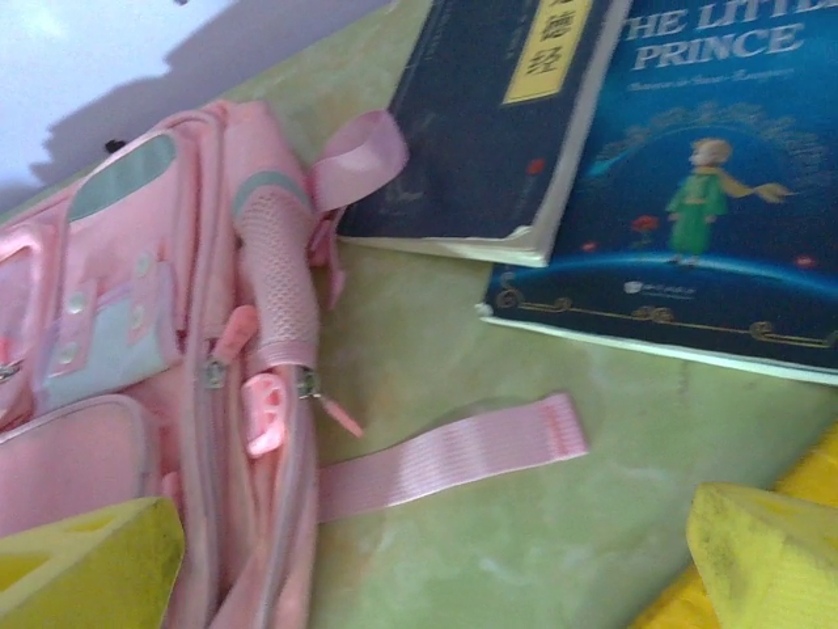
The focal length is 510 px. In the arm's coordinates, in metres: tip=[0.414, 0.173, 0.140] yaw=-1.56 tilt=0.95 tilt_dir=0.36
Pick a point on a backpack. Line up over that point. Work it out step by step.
Backpack: at (105, 341)
Where the gripper would land: (576, 531)
Error right in the image ≈ -0.227 m
Error up in the image ≈ 0.102 m
Image right, in the arm's axes = (cos(yaw), sin(yaw)) = (cos(-1.56), sin(-1.56)) = (0.011, -1.000)
Image up, in the arm's axes = (-sin(yaw), cos(yaw)) = (1.000, 0.011)
Move = error right × image right + error up × image up = -0.227 × (0.011, -1.000) + 0.102 × (1.000, 0.011) = (0.100, 0.228) m
Goal = tip + move = (0.414, 0.173) + (0.100, 0.228) = (0.514, 0.401) m
Distance to move = √(0.100² + 0.228²) = 0.249 m
Already lined up (within 0.02 m)? 0.249 ≥ 0.02, so no
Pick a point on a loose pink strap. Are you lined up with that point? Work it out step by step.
Loose pink strap: at (445, 460)
Where the gripper would land: (576, 531)
Error right in the image ≈ -0.049 m
Error up in the image ≈ 0.030 m
Image right, in the arm's axes = (cos(yaw), sin(yaw)) = (cos(-1.56), sin(-1.56)) = (0.011, -1.000)
Image up, in the arm's axes = (-sin(yaw), cos(yaw)) = (1.000, 0.011)
Move = error right × image right + error up × image up = -0.049 × (0.011, -1.000) + 0.030 × (1.000, 0.011) = (0.029, 0.049) m
Goal = tip + move = (0.414, 0.173) + (0.029, 0.049) = (0.443, 0.222) m
Distance to move = √(0.029² + 0.049²) = 0.057 m
Lined up (within 0.02 m)? 0.057 ≥ 0.02, so no
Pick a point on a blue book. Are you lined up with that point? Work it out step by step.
Blue book: at (709, 197)
Where the gripper would land: (576, 531)
Error right in the image ≈ 0.074 m
Error up in the image ≈ 0.120 m
Image right, in the arm's axes = (cos(yaw), sin(yaw)) = (cos(-1.56), sin(-1.56)) = (0.011, -1.000)
Image up, in the arm's axes = (-sin(yaw), cos(yaw)) = (1.000, 0.011)
Move = error right × image right + error up × image up = 0.074 × (0.011, -1.000) + 0.120 × (1.000, 0.011) = (0.121, -0.073) m
Goal = tip + move = (0.414, 0.173) + (0.121, -0.073) = (0.535, 0.100) m
Distance to move = √(0.121² + (-0.073)²) = 0.141 m
Lined up (within 0.02 m)? 0.141 ≥ 0.02, so no
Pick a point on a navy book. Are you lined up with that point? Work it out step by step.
Navy book: at (485, 117)
Where the gripper would land: (576, 531)
Error right in the image ≈ -0.012 m
Error up in the image ≈ 0.198 m
Image right, in the arm's axes = (cos(yaw), sin(yaw)) = (cos(-1.56), sin(-1.56)) = (0.011, -1.000)
Image up, in the arm's axes = (-sin(yaw), cos(yaw)) = (1.000, 0.011)
Move = error right × image right + error up × image up = -0.012 × (0.011, -1.000) + 0.198 × (1.000, 0.011) = (0.198, 0.014) m
Goal = tip + move = (0.414, 0.173) + (0.198, 0.014) = (0.612, 0.187) m
Distance to move = √(0.198² + 0.014²) = 0.198 m
Lined up (within 0.02 m)? 0.198 ≥ 0.02, so no
